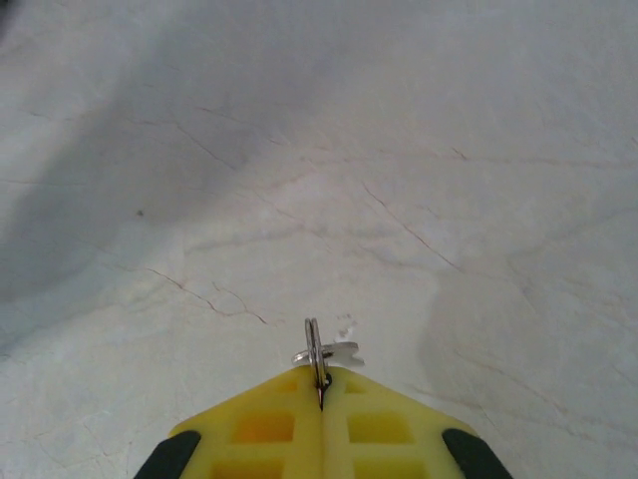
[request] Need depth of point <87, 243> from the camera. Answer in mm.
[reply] 229
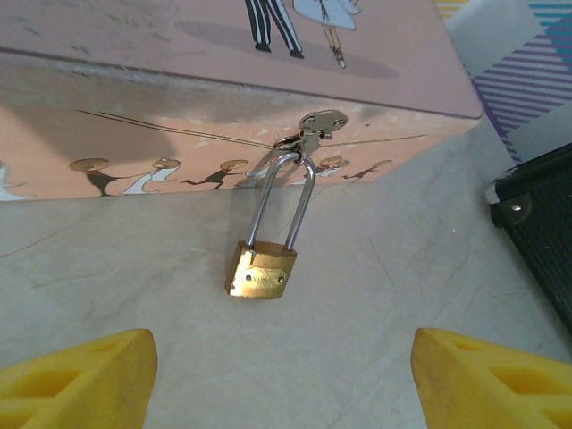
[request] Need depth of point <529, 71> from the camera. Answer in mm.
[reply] 434
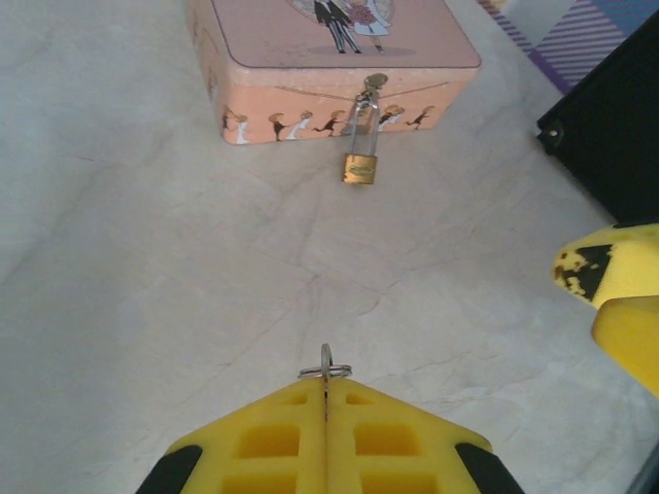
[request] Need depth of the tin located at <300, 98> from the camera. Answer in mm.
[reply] 330
